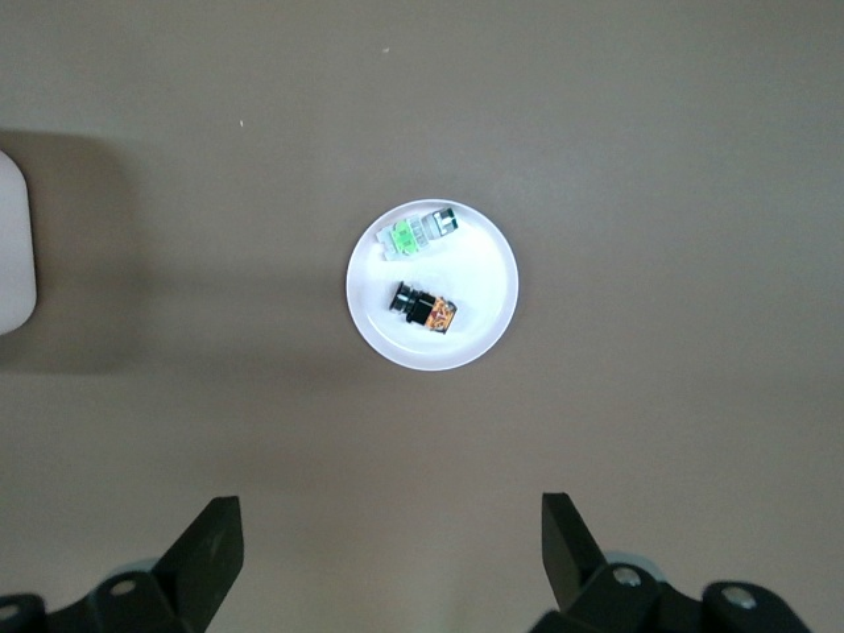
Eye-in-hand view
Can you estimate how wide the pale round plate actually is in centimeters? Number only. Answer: 18.4
